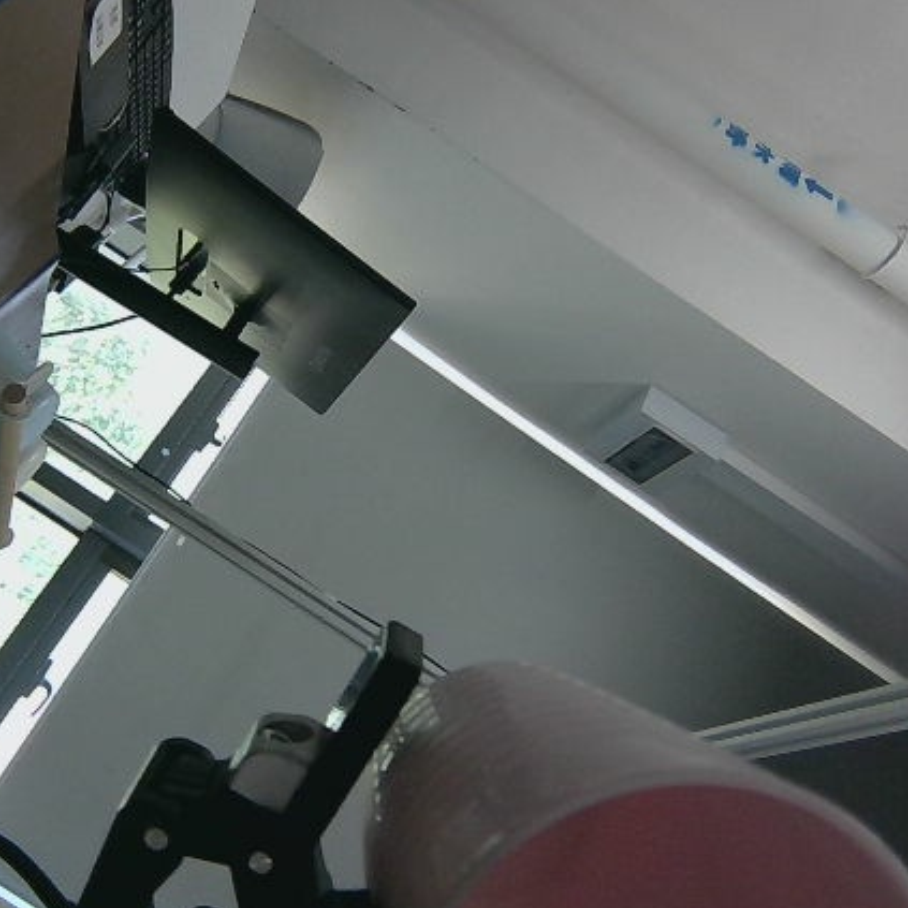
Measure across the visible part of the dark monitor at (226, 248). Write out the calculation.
True span ≈ 31.3 cm
Opposite edges: (147, 187), (369, 359)
Span in the image = √((369 − 147)² + (359 − 187)²) = 281 px
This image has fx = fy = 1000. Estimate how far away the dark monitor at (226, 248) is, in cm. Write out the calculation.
Distance from the camera = focal length × true span ÷ span in the image = 1000 × 31.3 ÷ 281 = 111.4 cm
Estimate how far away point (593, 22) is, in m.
2.546
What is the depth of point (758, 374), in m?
2.366
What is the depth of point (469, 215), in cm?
244.5
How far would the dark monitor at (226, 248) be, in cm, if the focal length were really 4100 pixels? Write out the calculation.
Distance from the camera = focal length × true span ÷ span in the image = 4100 × 31.3 ÷ 281 = 456.7 cm
